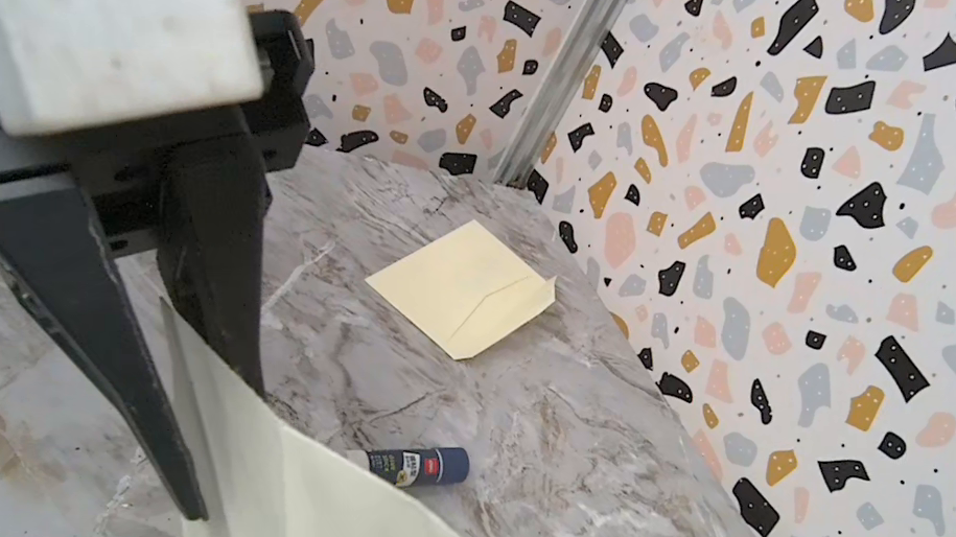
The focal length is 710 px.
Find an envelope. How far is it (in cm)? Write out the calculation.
Pixel: (463, 287)
Edges: (422, 248), (515, 330)
Apparent size = sqrt((515 - 422)^2 + (330 - 248)^2) = 124 px
Actual size ≈ 12.6 cm
Depth = focal length * actual size / apparent size = 710 * 12.6 / 124 = 72.1 cm
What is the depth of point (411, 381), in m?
0.595
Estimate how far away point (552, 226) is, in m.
0.931
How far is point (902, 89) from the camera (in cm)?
62.3
